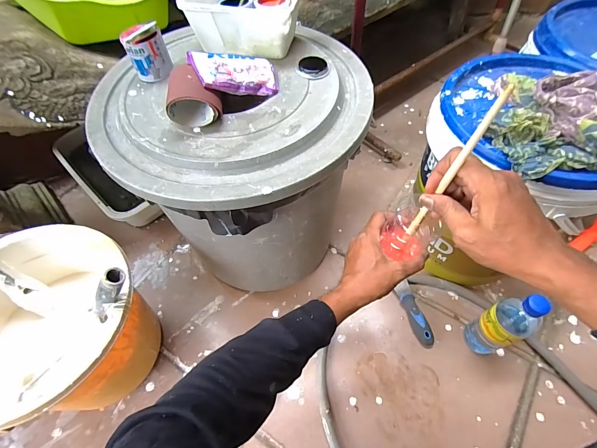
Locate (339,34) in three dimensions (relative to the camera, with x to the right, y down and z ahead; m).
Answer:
(0.100, -0.465, 0.792)

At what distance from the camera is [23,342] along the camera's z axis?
578 mm

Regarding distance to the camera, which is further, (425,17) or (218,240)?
(425,17)

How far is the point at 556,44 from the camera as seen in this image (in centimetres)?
59.7

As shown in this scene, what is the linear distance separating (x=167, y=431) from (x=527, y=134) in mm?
539

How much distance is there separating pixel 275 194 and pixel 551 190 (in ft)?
1.198

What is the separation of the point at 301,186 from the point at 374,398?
0.455 m

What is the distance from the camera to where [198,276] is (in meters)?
0.765

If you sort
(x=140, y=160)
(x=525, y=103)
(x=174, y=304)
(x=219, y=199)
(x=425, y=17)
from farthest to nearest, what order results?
(x=425, y=17) → (x=174, y=304) → (x=525, y=103) → (x=140, y=160) → (x=219, y=199)

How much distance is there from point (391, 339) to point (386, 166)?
0.490 metres

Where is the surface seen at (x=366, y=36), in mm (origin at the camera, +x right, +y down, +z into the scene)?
(272, -747, 1286)

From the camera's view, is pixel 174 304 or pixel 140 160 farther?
pixel 174 304

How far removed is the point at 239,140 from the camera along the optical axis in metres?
0.425

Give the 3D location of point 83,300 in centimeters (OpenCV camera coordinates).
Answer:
(-42.3, 15.1, 63.4)

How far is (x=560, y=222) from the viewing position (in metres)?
0.465

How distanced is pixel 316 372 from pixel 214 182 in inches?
17.38

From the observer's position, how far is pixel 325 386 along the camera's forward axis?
2.048ft

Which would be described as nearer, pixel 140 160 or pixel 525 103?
pixel 140 160

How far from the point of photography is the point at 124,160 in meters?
0.424

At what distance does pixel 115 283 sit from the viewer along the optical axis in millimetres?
420

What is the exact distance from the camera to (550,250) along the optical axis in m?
0.272

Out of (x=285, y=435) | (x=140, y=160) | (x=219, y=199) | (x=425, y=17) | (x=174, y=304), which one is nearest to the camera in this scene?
(x=219, y=199)

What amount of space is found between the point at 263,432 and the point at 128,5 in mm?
844
